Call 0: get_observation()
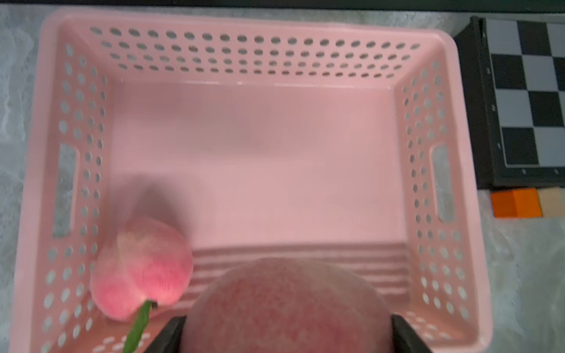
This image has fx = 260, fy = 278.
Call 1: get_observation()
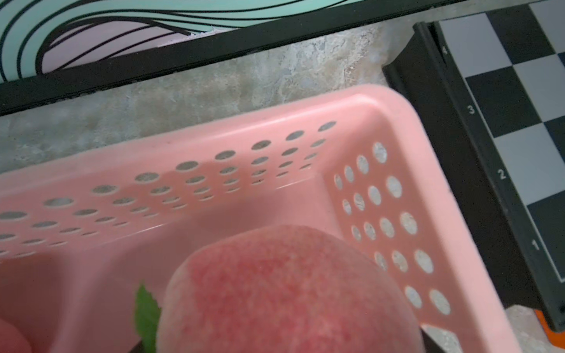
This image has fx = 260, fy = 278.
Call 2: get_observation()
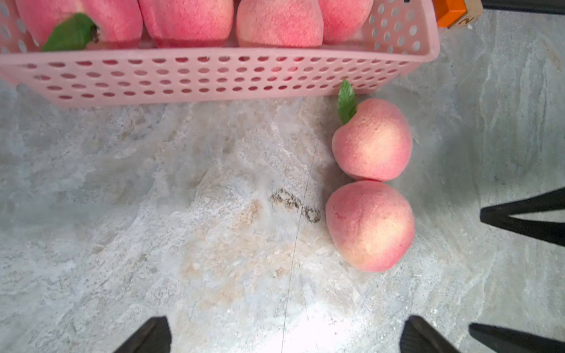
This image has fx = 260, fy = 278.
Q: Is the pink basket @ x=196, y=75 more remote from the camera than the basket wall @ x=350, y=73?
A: no
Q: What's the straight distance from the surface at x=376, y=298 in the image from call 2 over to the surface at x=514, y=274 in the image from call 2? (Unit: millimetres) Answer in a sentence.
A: I'd say 199 mm.
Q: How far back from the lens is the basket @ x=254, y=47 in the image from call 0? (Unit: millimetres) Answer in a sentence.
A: It's about 246 mm away.
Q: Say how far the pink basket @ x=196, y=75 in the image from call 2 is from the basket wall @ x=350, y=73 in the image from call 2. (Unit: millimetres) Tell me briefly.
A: Estimated: 138 mm.
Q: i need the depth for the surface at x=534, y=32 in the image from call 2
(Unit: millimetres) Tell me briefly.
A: Approximately 404 mm.
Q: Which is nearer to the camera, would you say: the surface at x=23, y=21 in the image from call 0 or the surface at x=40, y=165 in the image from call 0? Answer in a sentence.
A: The surface at x=40, y=165 in the image from call 0 is nearer the lens.
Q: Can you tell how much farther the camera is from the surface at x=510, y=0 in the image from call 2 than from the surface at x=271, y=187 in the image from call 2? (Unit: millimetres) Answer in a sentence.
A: My estimate is 121 mm.
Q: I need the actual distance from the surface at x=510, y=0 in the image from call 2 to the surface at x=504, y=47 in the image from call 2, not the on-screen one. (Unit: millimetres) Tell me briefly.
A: About 62 mm apart.
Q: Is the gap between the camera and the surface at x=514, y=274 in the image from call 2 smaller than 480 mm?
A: yes
